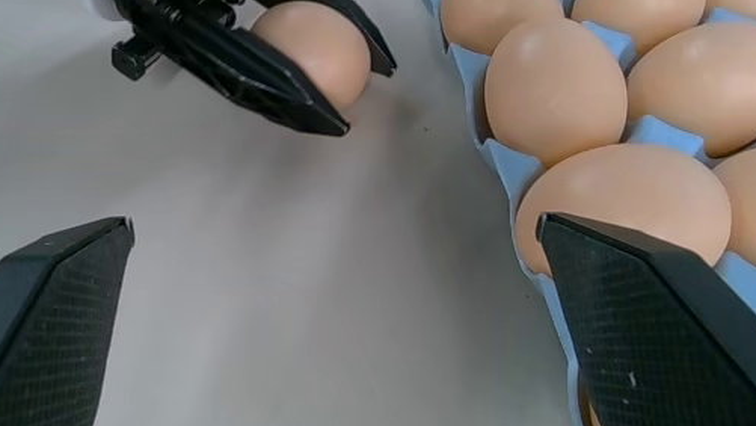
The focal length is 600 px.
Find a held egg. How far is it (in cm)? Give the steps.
Pixel: (313, 50)
Edges: (277, 5), (366, 85)
Span in pixels = sqrt((366 - 277)^2 + (85 - 5)^2) = 120 px
Actual span ≈ 4.4 cm
Depth = focal length * actual span / span in pixels = 600 * 4.4 / 120 = 22.0 cm
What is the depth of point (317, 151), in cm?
22.4
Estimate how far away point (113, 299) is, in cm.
9.3
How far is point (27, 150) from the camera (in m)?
0.23
